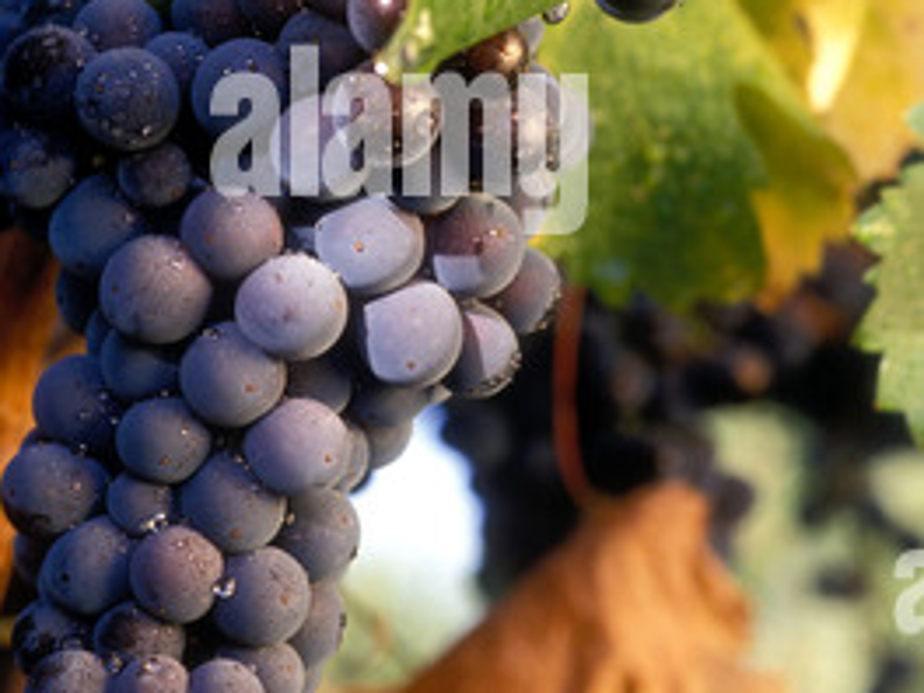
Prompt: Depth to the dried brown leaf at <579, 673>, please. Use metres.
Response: Roughly 0.492 metres.

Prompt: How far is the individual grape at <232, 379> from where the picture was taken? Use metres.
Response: Roughly 0.299 metres.

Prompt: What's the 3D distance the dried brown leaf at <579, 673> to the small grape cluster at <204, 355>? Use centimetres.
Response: Roughly 22.0 centimetres.

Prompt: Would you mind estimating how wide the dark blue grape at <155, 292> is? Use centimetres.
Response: Roughly 1.5 centimetres.

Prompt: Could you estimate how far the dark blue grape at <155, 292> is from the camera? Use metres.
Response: Roughly 0.301 metres.

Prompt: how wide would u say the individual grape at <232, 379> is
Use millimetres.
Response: Roughly 14 millimetres.

